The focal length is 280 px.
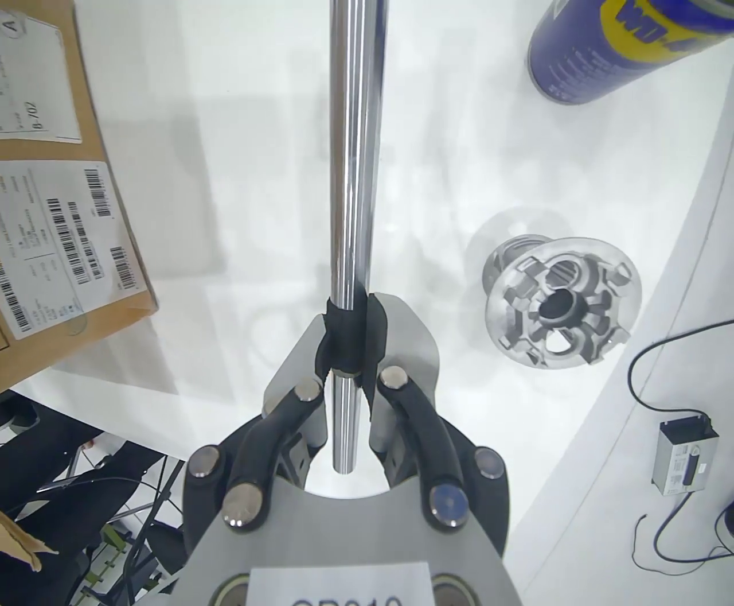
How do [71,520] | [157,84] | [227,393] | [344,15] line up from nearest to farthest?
1. [344,15]
2. [157,84]
3. [227,393]
4. [71,520]

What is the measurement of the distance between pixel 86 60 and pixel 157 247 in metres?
0.141

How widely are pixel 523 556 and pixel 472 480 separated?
1.555m

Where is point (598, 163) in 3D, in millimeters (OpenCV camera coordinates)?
(118, -69, 130)

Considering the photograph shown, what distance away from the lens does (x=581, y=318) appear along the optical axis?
0.113 metres

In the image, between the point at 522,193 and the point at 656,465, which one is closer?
the point at 522,193

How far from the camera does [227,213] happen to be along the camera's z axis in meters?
0.193

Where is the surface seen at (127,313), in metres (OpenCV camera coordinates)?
(-0.199, 0.010, 0.229)

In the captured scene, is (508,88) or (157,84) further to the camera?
(157,84)

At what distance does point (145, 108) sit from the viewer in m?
0.175

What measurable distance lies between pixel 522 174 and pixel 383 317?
0.111 meters

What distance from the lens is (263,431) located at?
0.072 metres

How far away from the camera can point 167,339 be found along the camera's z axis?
0.263 metres

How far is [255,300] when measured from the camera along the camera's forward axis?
219mm

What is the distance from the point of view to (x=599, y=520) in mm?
922

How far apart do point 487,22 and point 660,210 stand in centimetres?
12.7

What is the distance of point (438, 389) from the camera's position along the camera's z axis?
0.681 ft

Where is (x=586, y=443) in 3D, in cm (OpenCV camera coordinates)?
(65.6, 41.0, 77.5)

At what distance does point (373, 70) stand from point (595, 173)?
0.128 metres

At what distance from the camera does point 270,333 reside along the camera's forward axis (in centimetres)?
22.9

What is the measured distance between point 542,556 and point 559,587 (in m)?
0.322

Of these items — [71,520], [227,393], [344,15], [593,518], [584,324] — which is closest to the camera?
[344,15]

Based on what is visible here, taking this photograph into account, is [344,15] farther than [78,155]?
No
